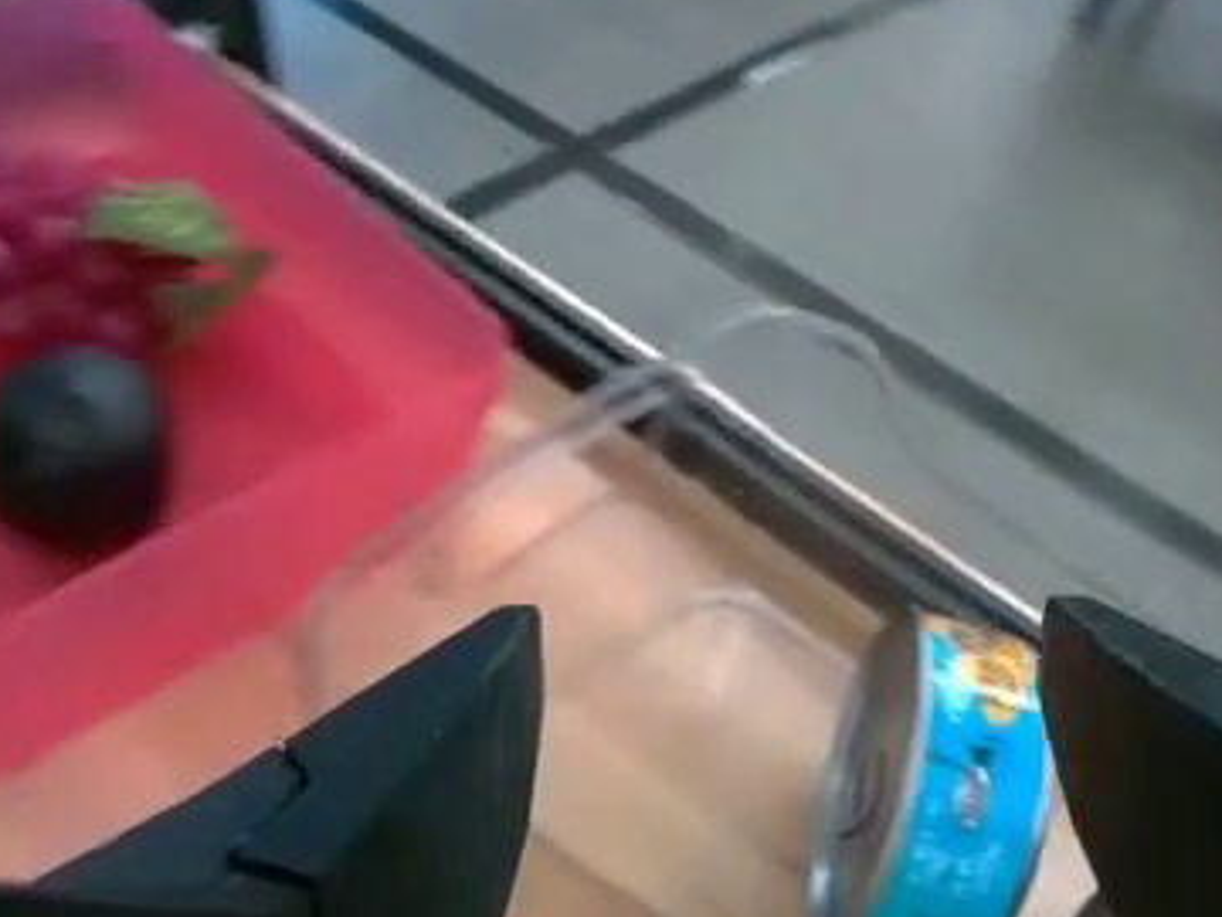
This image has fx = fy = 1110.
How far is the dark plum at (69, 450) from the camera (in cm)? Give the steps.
Real size ≈ 5.7 cm
Edge pixels: (69, 348), (69, 551)
Size in the image = 551 − 348 = 203 px
Distance from the camera = focal length × real size ÷ size in the image = 1110 × 5.7 ÷ 203 = 31.2 cm
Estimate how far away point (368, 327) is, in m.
0.389
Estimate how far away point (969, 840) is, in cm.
23.4
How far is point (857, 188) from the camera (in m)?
2.103
